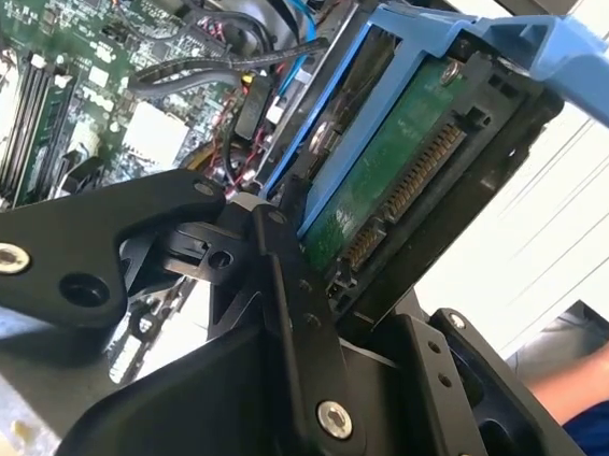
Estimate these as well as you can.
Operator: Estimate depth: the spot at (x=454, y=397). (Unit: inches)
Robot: Roughly 3.3 inches.
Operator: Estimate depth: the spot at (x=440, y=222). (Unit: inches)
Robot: Roughly 3.8 inches.
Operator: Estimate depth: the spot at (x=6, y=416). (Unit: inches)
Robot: Roughly 2.4 inches.
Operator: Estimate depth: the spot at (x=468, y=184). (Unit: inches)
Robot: Roughly 3.6 inches.
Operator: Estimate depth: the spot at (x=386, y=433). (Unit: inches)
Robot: Roughly 3.1 inches.
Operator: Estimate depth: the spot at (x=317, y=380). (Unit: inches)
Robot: Roughly 2.7 inches.
